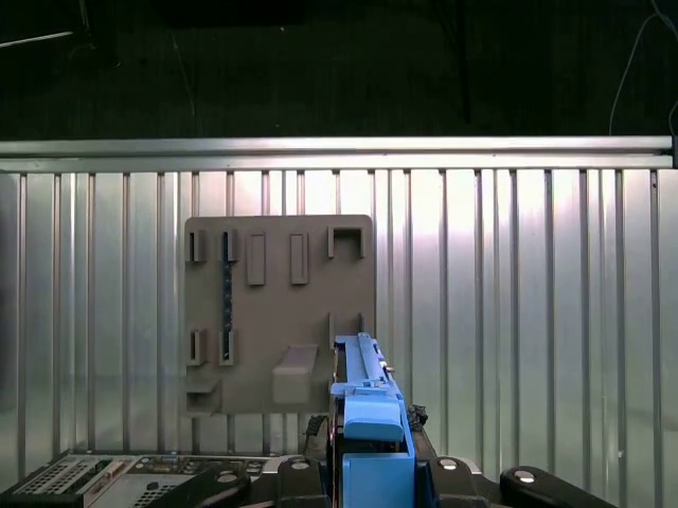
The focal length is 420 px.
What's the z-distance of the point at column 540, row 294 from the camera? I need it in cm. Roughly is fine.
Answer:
47 cm
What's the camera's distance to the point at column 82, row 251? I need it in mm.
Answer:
469 mm
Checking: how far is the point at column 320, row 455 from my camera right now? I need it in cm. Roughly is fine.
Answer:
12 cm
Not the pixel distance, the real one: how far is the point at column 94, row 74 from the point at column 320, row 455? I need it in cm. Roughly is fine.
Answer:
151 cm
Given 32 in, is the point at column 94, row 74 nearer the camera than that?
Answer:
nope
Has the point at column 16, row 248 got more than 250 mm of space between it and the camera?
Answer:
yep
